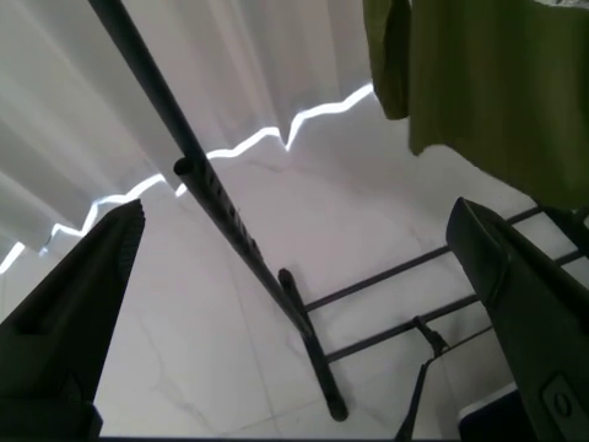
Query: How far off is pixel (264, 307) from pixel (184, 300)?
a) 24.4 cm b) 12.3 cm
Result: a) 24.4 cm
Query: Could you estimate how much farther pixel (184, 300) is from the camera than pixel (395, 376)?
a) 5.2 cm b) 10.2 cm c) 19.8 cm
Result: c) 19.8 cm
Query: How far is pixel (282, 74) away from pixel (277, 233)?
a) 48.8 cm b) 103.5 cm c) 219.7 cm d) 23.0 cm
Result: a) 48.8 cm
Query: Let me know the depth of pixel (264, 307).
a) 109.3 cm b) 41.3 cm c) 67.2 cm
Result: a) 109.3 cm
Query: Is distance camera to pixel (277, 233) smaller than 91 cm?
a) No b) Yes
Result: a) No
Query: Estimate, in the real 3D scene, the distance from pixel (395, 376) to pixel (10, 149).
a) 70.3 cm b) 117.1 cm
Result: b) 117.1 cm
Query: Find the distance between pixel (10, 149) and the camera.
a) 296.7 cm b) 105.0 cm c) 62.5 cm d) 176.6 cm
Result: b) 105.0 cm
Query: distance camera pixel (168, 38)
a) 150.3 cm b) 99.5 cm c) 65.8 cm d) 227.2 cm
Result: b) 99.5 cm
